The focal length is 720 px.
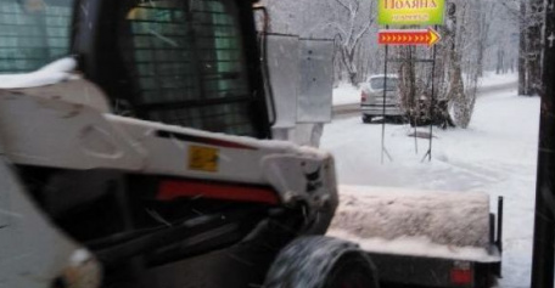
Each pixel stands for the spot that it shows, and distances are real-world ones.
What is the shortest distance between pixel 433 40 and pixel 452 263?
10.9 metres

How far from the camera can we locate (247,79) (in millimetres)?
3905

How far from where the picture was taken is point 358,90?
4724 cm

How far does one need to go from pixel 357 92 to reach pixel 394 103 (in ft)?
75.5

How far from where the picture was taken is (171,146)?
2.98 m

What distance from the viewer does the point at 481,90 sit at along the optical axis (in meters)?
48.3

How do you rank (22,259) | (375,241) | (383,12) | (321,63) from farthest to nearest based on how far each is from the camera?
(383,12) → (321,63) → (375,241) → (22,259)

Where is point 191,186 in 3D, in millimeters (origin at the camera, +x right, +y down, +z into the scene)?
(-379, 188, 3178)

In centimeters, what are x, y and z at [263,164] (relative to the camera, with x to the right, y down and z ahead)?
(-7, 11, 369)

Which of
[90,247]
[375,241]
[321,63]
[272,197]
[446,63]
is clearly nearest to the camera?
[90,247]

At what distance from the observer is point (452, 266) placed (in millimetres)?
5687

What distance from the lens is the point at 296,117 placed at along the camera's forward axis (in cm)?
945

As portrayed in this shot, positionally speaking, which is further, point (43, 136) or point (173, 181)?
point (173, 181)

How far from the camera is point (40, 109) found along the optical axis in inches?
91.8

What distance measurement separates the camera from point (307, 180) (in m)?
4.18

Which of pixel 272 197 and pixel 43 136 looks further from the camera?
pixel 272 197

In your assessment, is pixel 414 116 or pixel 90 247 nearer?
pixel 90 247

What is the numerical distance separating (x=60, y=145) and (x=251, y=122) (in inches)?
65.8

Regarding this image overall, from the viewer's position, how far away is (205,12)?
3.55 meters

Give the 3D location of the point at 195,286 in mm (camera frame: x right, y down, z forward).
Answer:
(-397, 686, 3489)

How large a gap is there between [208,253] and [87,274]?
1.11 meters

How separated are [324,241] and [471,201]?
2.62 metres

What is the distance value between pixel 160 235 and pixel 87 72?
0.78m
